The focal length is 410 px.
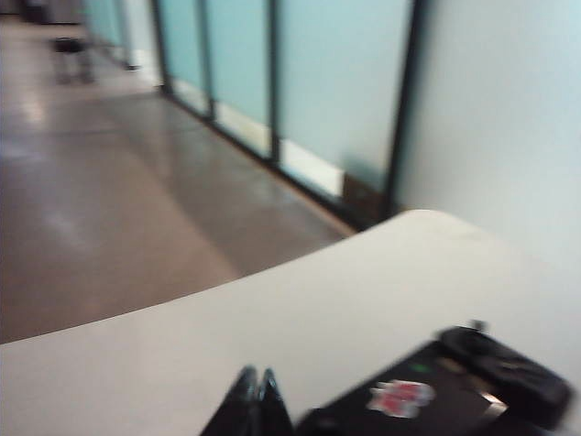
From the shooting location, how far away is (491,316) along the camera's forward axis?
456mm

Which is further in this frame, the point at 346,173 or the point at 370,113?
the point at 346,173

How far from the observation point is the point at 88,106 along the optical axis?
4276 millimetres

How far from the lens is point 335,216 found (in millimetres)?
2401

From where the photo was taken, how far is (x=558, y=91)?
1207 millimetres

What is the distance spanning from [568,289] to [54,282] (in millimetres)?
1865

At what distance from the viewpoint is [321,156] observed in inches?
97.34

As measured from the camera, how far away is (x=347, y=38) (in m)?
2.007

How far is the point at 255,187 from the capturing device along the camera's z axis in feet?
8.955

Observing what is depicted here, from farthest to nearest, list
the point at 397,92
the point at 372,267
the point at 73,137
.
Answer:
1. the point at 73,137
2. the point at 397,92
3. the point at 372,267

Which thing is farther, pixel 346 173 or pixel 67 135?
pixel 67 135

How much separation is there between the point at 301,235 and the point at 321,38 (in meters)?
1.045

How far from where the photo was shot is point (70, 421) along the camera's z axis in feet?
1.078

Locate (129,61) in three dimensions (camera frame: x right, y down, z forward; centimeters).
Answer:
(-222.5, -216.5, 584.4)

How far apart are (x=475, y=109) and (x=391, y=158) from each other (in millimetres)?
465

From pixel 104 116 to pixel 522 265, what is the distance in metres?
4.138

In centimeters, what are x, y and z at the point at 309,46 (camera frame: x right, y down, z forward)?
(10.4, -94.6, 229.8)
